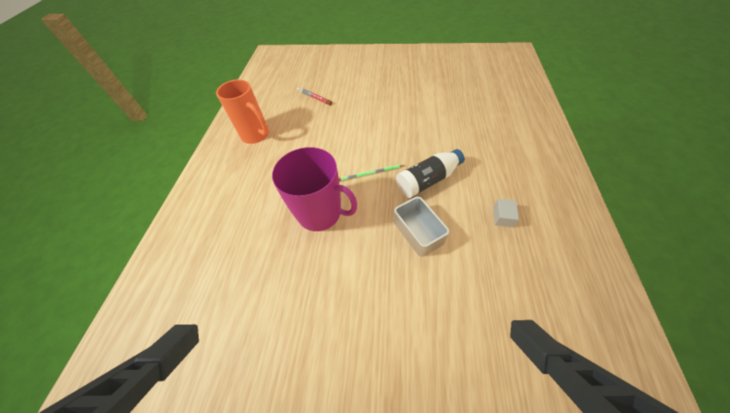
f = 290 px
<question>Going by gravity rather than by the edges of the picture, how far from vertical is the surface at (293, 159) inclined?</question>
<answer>Roughly 1 degree</answer>
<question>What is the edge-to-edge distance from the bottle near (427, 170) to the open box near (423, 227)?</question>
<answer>Roughly 14 mm</answer>
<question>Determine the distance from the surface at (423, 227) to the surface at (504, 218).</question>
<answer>Roughly 129 mm</answer>
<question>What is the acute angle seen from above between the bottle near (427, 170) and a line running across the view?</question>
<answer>Roughly 32 degrees</answer>
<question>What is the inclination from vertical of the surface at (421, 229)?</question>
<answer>Roughly 90 degrees</answer>
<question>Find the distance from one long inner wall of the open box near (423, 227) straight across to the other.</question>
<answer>Roughly 48 mm</answer>
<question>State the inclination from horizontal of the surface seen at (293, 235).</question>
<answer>Roughly 0 degrees</answer>
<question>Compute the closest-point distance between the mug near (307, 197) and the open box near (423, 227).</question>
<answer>Roughly 62 mm</answer>
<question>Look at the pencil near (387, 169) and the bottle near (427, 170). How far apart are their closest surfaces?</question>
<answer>Roughly 34 mm</answer>
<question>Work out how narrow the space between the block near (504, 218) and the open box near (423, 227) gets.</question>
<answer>Roughly 92 mm</answer>
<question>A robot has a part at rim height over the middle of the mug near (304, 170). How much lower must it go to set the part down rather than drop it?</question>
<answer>Roughly 114 mm</answer>
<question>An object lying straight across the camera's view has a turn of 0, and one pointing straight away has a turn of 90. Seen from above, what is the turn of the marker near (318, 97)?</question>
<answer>Roughly 37 degrees</answer>
